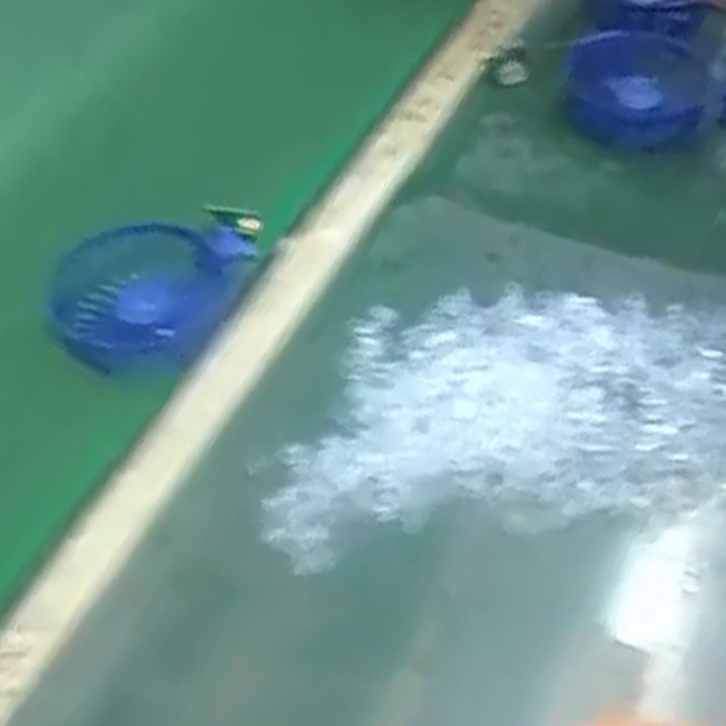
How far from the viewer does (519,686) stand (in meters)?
0.440

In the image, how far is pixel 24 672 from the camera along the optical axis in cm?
46.9

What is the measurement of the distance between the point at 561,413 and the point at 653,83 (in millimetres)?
264

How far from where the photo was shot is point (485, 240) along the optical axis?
612 millimetres

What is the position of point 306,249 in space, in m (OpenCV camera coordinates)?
(-0.029, -0.061, 0.630)

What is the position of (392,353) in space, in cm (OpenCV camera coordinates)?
(1.5, -0.5, 55.7)

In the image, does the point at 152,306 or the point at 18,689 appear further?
the point at 152,306

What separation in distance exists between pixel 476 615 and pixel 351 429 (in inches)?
4.24

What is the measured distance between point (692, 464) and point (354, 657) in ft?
0.566

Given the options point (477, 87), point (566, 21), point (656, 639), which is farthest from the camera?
point (566, 21)

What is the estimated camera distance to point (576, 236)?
621 millimetres

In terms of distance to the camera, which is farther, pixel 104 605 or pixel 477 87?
pixel 477 87

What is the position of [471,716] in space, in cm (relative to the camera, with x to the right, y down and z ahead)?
(4.2, 13.4, 43.3)

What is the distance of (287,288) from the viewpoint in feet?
1.984

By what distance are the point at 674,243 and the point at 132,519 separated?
32.3 cm

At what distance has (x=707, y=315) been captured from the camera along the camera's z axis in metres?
0.562

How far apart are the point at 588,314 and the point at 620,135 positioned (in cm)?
16.4

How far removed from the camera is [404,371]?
0.545 m

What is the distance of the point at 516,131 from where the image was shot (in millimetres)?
682

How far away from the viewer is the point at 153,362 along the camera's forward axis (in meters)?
0.576

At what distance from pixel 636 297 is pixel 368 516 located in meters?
0.184

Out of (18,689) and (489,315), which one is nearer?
(18,689)

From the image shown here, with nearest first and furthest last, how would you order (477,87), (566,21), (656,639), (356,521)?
(656,639) → (356,521) → (477,87) → (566,21)
